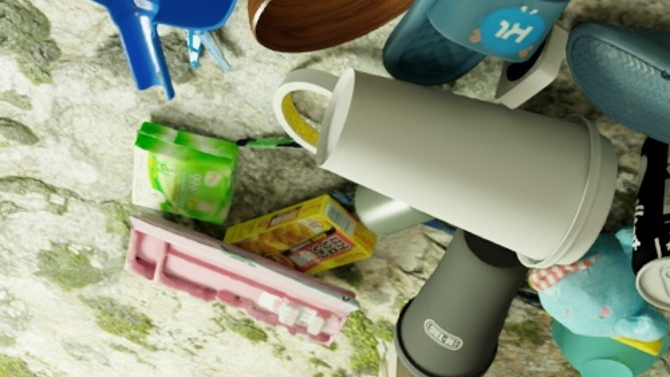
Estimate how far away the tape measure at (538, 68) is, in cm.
95.2
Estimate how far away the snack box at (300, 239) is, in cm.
121.7
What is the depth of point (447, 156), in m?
0.923
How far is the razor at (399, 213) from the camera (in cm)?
116.7
